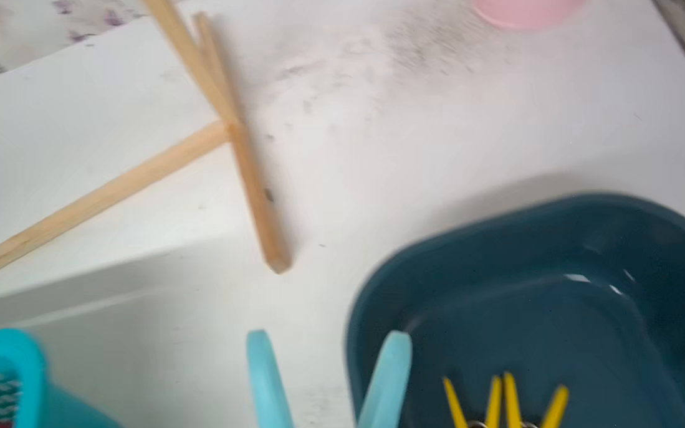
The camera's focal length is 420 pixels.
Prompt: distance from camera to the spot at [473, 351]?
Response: 23.7 cm

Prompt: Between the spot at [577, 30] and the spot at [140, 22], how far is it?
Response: 43.6 cm

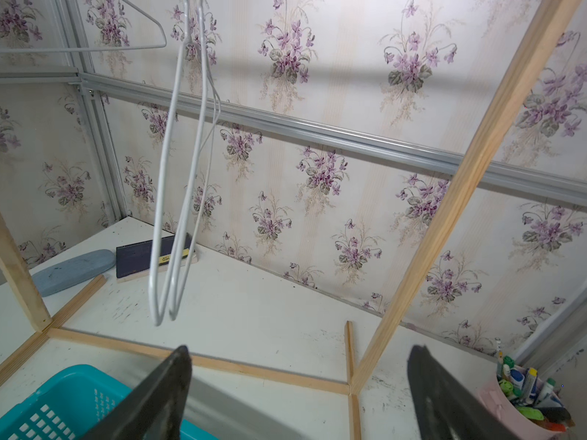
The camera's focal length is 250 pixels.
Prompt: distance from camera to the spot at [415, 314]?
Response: 62.7 cm

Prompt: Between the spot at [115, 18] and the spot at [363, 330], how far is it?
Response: 88.2 cm

